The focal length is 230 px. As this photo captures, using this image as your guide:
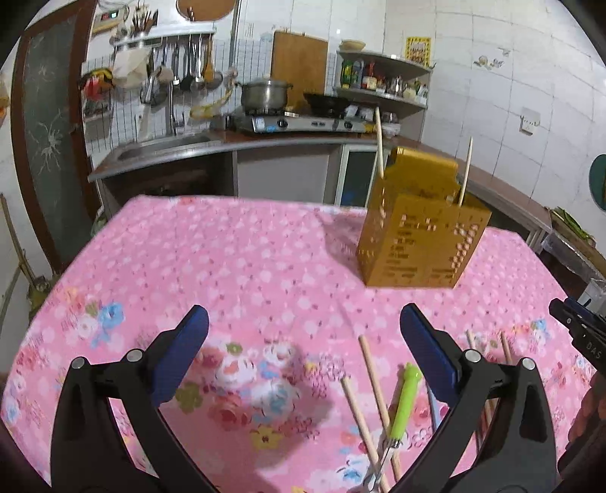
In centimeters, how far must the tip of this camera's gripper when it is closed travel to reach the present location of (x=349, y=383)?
11.7

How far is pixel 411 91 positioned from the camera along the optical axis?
1337 mm

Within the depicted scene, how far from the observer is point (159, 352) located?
0.065 m

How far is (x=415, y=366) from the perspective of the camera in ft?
0.641

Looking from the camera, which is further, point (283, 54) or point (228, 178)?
point (283, 54)

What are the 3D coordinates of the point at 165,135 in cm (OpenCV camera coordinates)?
(-77.6, -59.8, 106.0)

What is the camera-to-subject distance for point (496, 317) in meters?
0.247

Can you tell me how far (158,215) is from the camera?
0.374 m

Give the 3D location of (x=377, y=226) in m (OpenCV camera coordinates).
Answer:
(0.089, -0.018, 0.271)

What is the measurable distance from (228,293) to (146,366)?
0.203 m

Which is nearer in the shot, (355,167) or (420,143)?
(355,167)

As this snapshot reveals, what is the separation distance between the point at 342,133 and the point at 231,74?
758mm

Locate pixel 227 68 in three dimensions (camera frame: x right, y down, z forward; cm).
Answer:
(-45.7, -104.1, 107.3)

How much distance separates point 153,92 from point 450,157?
1.882 meters

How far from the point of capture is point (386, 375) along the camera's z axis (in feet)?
0.629

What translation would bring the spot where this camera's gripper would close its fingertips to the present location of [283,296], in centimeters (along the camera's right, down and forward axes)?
(-2.2, 2.8, 13.5)

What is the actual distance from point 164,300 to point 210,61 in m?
1.371

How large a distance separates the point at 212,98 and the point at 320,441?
1542 mm

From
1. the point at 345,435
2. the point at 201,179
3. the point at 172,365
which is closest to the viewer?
the point at 172,365

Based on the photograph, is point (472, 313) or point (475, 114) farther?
point (475, 114)

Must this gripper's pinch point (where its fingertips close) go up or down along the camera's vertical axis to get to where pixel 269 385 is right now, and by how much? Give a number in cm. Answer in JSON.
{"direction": "down", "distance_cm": 9.1}

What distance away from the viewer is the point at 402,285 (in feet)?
0.961

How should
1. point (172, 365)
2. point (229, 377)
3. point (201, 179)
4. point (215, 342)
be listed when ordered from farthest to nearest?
1. point (201, 179)
2. point (215, 342)
3. point (229, 377)
4. point (172, 365)

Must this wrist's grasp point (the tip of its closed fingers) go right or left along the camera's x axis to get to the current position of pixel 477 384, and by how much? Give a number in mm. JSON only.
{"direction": "right", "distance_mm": 54}

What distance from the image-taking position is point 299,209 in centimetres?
43.1

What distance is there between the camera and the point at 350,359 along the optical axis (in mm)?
206

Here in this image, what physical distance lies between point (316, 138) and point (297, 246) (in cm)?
87.4
